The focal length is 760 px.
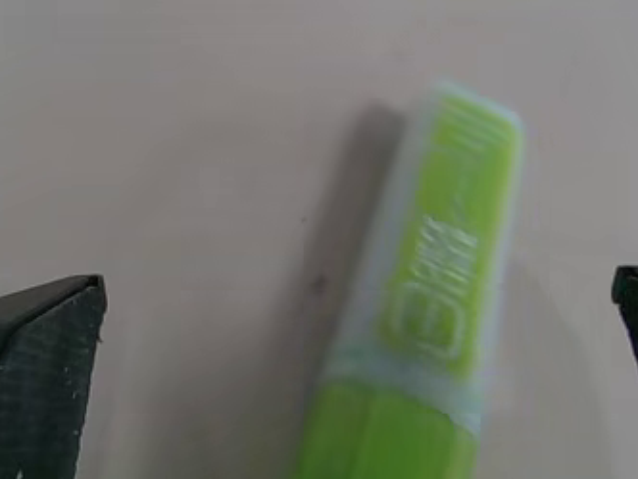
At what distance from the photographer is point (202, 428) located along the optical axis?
0.113m

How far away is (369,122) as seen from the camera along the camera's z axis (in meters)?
0.169

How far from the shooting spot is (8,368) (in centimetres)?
6.9

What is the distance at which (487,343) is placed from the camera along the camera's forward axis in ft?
0.410

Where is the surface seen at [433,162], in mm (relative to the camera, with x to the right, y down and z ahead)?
(21, -14, 144)

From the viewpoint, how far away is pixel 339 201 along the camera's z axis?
0.503ft

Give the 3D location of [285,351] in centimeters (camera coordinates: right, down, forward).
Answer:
(-0.6, 1.9, 12.7)

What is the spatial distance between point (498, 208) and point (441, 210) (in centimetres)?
1.3

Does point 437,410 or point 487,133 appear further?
point 487,133

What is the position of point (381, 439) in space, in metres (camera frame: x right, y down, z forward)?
(0.009, 0.028, 0.104)

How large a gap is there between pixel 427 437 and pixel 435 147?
61 mm

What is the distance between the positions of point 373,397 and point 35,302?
49 mm

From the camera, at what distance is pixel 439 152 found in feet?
0.480

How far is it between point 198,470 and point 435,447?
34 millimetres

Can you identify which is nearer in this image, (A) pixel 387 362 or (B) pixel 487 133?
(A) pixel 387 362

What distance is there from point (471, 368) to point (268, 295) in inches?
1.48

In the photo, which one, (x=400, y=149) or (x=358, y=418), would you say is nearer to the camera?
(x=358, y=418)

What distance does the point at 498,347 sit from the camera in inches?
5.46

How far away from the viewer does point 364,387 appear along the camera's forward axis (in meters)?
0.110

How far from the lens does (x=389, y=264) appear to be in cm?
12.7

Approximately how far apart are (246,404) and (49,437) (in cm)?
4.3
